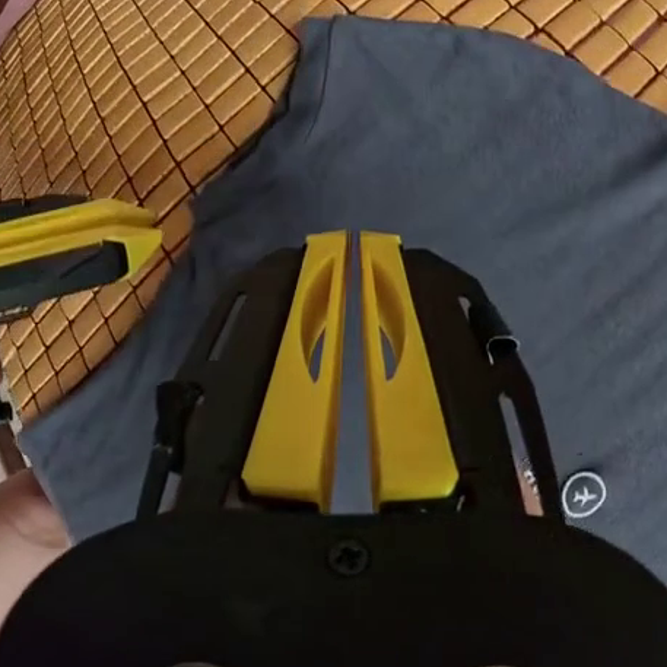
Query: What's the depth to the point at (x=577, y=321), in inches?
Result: 7.1 in.
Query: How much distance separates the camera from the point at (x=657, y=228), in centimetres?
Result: 16.2 cm.
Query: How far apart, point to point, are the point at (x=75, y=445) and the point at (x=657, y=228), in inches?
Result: 16.0 in.
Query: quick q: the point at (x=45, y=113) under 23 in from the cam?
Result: Yep.
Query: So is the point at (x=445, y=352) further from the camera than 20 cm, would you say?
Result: Nope.
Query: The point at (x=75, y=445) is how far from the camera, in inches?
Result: 11.1 in.
